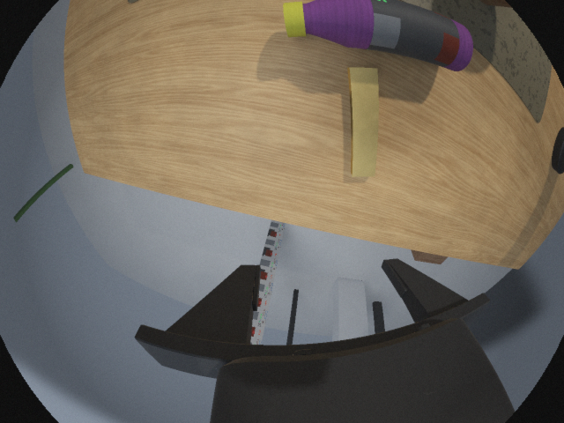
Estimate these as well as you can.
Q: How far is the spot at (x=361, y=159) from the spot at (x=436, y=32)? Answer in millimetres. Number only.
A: 135
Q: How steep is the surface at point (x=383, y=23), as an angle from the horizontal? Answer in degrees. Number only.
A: 16
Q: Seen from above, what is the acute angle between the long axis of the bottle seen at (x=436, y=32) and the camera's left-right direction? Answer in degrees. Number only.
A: 5
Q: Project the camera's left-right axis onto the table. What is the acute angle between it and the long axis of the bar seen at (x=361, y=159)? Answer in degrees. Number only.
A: 81
